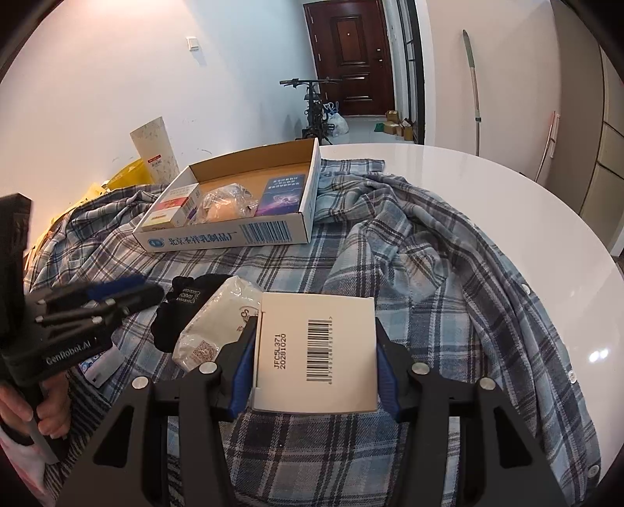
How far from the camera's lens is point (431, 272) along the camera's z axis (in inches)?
6.83

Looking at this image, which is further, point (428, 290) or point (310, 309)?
point (428, 290)

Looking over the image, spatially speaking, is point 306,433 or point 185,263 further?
point 185,263

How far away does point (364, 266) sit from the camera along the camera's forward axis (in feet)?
0.576

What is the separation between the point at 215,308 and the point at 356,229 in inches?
5.49

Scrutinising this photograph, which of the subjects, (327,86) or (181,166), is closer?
(181,166)

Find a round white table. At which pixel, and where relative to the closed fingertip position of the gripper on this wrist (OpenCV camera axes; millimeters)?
[507,203], offset (279, -118, 120)

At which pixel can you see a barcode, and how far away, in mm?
(316, 351), 91 mm

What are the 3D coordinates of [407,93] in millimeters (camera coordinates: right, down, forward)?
(1174, -2033, 2220)

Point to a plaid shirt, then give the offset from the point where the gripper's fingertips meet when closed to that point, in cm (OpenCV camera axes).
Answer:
(410,273), offset (7.8, -2.6, 5.2)

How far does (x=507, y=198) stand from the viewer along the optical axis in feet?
0.842

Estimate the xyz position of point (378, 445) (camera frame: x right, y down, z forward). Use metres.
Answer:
(0.039, 0.107, 0.104)

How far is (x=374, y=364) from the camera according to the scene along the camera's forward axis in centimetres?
9.0

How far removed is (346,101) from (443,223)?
4.047 m

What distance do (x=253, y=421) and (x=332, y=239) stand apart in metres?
0.181

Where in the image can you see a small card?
(101,369)

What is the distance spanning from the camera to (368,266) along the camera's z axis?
0.576 ft

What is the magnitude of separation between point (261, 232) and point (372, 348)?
0.564 ft

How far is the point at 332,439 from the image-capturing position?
4.35 inches

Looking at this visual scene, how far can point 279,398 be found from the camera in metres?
0.081

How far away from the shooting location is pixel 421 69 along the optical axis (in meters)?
1.505
